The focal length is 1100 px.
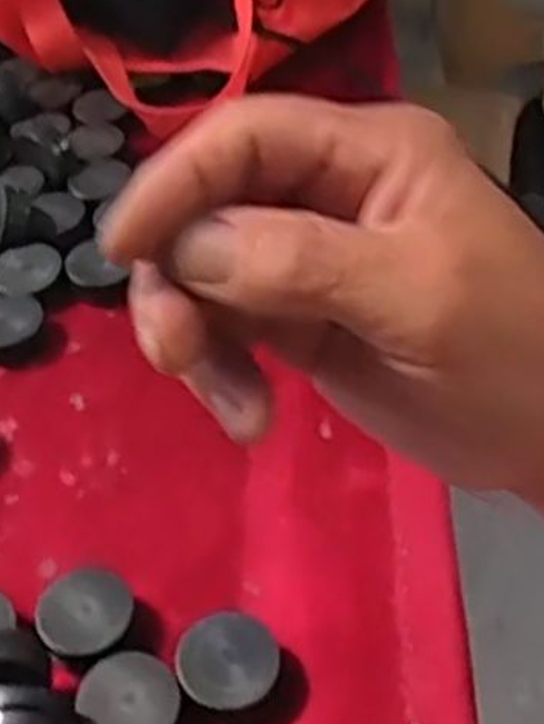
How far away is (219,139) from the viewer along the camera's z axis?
24.5 centimetres

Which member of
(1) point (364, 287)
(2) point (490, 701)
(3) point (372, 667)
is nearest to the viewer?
(1) point (364, 287)

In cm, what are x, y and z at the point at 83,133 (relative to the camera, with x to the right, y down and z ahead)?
(-10.1, -12.3, 57.6)

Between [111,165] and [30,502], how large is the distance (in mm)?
195

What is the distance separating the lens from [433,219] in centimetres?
24.6

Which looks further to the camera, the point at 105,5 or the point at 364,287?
the point at 105,5

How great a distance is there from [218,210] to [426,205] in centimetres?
4.7

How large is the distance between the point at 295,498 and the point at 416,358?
0.184m

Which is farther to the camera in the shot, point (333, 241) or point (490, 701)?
point (490, 701)

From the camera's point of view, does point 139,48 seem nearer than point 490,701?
Yes

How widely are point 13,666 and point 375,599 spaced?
0.124 m

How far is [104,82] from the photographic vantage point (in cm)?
58.8

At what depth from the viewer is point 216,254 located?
0.793 feet

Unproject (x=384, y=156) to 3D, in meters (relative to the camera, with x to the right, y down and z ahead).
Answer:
(0.026, -0.048, 0.255)

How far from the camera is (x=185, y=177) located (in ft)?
0.792

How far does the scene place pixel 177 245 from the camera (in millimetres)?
244

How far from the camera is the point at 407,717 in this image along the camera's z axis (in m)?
0.362

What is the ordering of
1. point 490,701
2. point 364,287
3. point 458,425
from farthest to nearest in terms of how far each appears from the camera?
point 490,701 → point 458,425 → point 364,287

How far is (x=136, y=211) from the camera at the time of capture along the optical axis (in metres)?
0.240

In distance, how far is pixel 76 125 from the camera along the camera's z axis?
58.1 centimetres

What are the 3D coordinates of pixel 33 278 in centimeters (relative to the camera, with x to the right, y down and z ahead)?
(-10.9, -3.8, 49.3)

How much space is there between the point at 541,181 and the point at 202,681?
117.1 centimetres

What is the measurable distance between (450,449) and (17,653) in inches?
6.30
